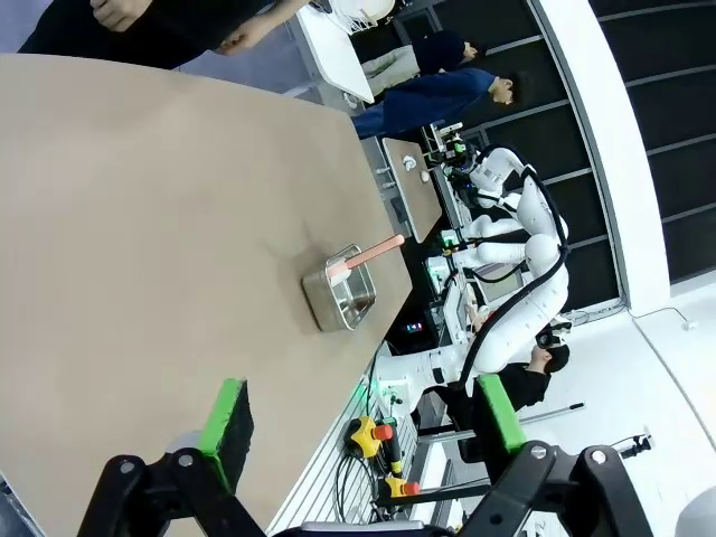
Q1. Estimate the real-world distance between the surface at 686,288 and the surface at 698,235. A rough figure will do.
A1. 61 centimetres

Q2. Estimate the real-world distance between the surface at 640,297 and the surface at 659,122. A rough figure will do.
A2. 194 centimetres

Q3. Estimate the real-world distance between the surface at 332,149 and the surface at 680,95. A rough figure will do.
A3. 428 centimetres

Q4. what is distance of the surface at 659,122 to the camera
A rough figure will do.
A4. 317 centimetres

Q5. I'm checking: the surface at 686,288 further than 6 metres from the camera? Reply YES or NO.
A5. NO

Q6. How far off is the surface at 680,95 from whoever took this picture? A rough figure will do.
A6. 297 centimetres

